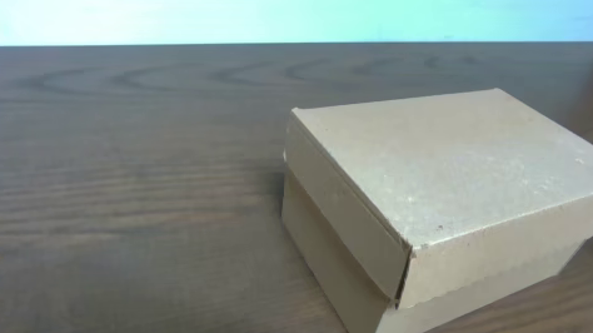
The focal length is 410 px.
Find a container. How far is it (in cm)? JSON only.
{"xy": [474, 184], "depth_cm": 22.5}
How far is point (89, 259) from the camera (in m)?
0.28
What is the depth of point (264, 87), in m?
0.50
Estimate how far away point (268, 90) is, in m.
0.49
